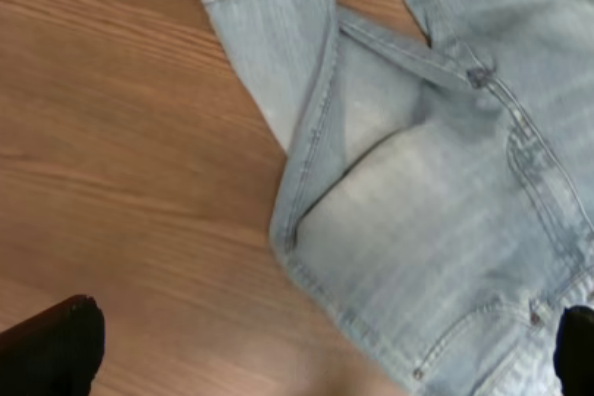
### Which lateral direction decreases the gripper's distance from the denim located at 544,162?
right

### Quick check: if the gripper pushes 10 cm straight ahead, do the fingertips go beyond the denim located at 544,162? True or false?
False

